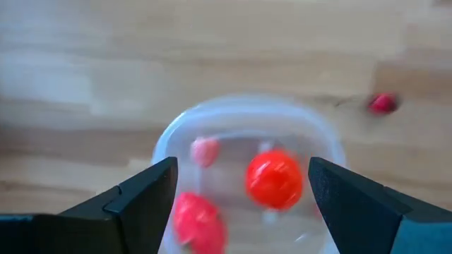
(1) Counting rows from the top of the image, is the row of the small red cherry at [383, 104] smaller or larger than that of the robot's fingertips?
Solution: Smaller
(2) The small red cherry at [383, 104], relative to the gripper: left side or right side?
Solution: right
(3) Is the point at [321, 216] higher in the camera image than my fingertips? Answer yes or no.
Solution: No
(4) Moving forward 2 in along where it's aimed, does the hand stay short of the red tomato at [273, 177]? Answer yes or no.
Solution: Yes
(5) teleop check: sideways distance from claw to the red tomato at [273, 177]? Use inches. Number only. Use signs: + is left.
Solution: -1.2
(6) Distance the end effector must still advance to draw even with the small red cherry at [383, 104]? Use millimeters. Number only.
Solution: 128
